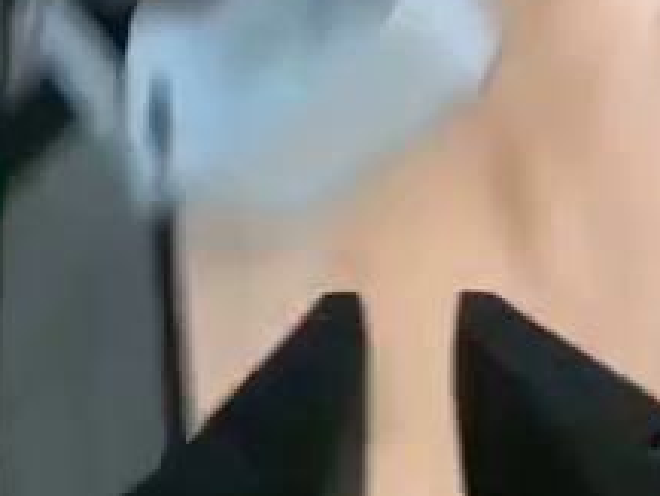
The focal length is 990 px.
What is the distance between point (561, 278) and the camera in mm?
420

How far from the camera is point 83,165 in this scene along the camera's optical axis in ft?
2.391

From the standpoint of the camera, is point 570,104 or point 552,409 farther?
point 570,104

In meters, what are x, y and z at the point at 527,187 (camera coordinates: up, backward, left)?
(0.028, -0.447, -0.090)

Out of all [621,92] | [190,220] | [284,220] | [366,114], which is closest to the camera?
[621,92]

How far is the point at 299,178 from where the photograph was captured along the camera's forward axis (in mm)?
515

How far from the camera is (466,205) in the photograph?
0.468 m

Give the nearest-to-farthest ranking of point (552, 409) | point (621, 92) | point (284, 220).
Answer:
point (552, 409) < point (621, 92) < point (284, 220)

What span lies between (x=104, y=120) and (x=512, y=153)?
0.987 ft

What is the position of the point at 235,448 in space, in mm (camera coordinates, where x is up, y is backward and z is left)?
(-14, -70, 7)

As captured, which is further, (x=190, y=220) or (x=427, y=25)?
(x=190, y=220)

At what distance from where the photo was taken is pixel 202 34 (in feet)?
1.917

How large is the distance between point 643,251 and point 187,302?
0.934 feet

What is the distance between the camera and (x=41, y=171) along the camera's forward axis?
0.792 meters

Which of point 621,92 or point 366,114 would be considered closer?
point 621,92

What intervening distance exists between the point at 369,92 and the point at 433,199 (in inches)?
2.42

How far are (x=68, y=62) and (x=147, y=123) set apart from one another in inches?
5.31

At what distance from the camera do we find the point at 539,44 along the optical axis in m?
0.469

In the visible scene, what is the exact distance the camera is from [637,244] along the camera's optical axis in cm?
40.0

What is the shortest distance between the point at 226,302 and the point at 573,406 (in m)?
0.492

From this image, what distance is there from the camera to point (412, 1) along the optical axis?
426 millimetres

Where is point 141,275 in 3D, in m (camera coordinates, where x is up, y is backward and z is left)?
(-0.016, -0.631, 0.120)

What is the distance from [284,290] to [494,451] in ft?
1.463
